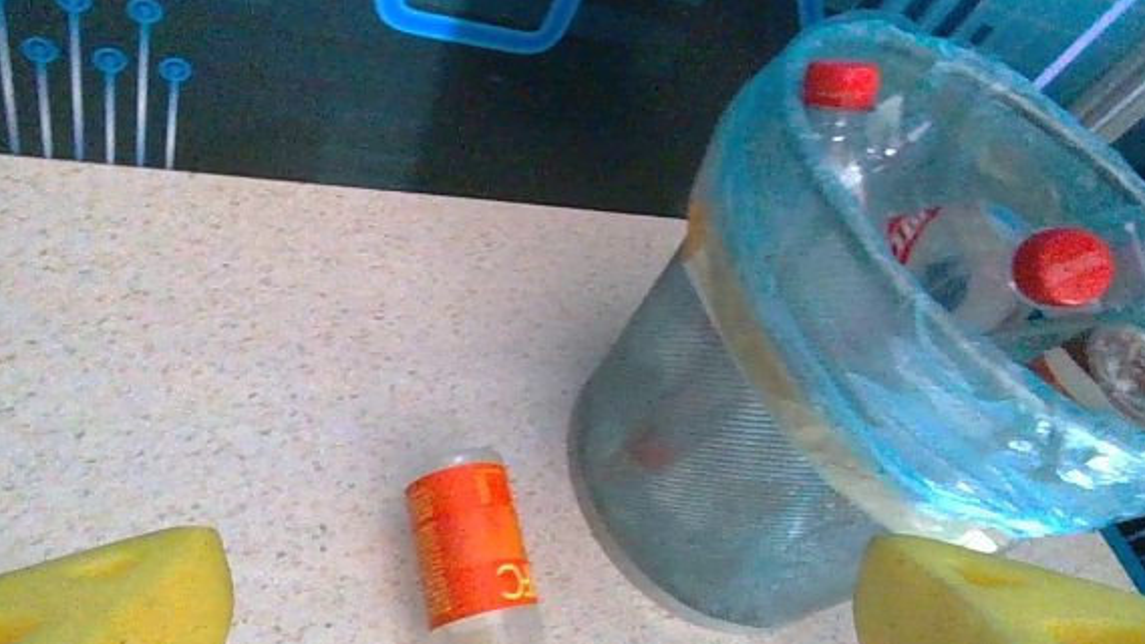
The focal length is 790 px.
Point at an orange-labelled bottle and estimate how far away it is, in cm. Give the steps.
Position in the image: (477, 580)
Edge pixels: (432, 625), (537, 605)
Size in pixels = √((537 − 432)² + (625 − 605)²) = 107 px
True size ≈ 5.3 cm
Distance = focal length × true size ÷ size in pixels = 790 × 5.3 ÷ 107 = 39.1 cm
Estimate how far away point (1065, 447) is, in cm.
27.2
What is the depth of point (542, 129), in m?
0.604
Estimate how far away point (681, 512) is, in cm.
42.6
